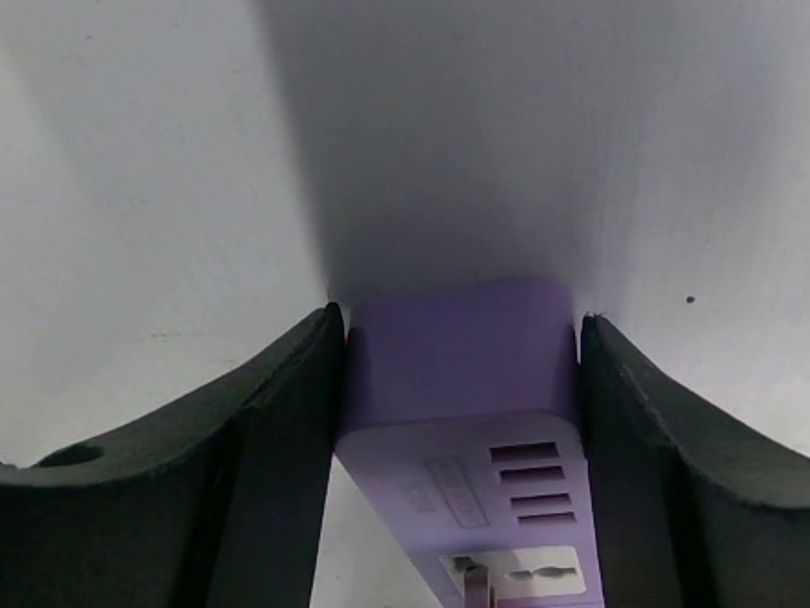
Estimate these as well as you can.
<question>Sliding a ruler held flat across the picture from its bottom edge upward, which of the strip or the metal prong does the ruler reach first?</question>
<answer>The metal prong.</answer>
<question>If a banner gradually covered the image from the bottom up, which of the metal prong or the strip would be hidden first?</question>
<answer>The metal prong.</answer>
